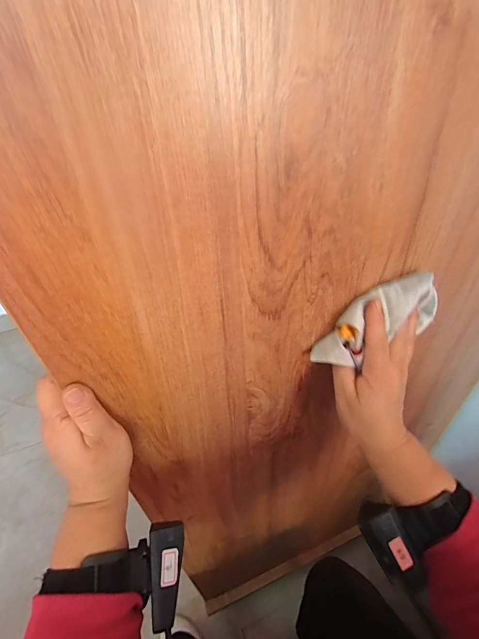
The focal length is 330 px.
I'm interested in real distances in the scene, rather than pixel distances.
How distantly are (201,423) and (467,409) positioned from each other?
0.543 m

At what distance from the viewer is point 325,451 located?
523mm

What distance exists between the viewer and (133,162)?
17.2cm

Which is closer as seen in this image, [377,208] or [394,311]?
[377,208]

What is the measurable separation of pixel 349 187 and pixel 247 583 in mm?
948

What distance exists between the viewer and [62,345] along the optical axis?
0.223 meters

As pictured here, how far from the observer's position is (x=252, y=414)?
36.4 centimetres

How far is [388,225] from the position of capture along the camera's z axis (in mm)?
264

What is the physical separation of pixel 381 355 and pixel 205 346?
0.528 feet

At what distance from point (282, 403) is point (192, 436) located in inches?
4.13

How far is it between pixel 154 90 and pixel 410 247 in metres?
0.236

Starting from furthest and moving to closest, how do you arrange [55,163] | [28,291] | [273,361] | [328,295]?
[273,361], [328,295], [28,291], [55,163]

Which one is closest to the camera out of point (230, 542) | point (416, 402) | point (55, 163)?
point (55, 163)

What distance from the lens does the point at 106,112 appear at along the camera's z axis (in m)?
0.154

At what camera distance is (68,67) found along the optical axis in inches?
5.53

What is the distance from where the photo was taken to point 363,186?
231mm

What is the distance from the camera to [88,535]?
0.813 feet

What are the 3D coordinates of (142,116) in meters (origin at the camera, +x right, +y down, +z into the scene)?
(-0.047, -0.099, 0.161)

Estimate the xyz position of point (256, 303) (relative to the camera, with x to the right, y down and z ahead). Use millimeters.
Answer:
(14, -13, 264)

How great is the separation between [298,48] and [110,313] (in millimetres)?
185

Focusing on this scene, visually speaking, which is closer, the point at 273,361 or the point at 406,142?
the point at 406,142

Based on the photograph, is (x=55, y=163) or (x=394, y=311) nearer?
(x=55, y=163)

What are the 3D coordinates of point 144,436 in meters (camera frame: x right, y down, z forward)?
(-0.092, 0.113, 0.319)
